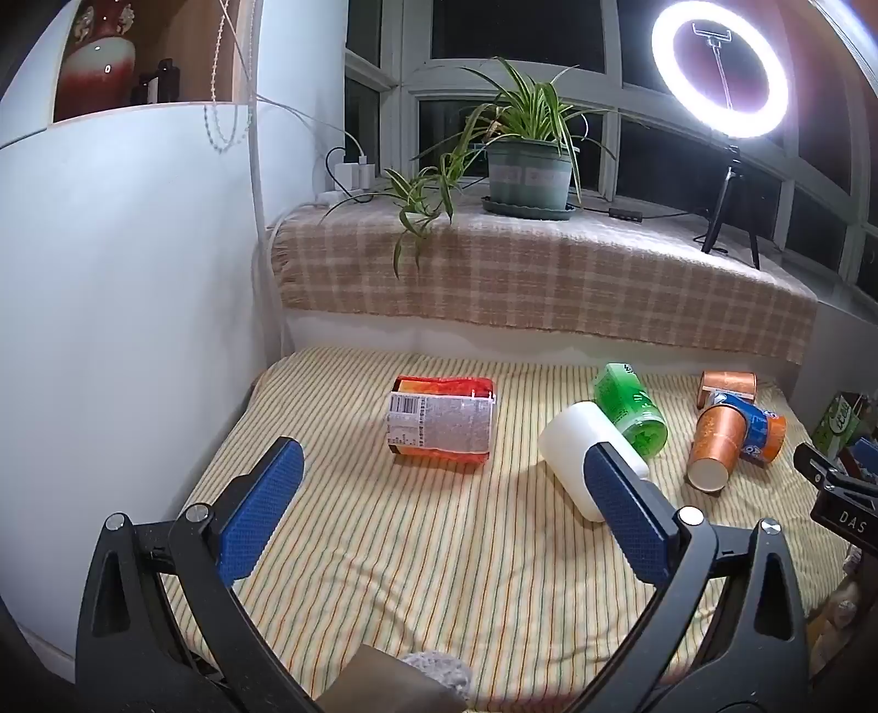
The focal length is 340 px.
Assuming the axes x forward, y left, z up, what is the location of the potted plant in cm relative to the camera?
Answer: (42.4, -12.7, 24.8)
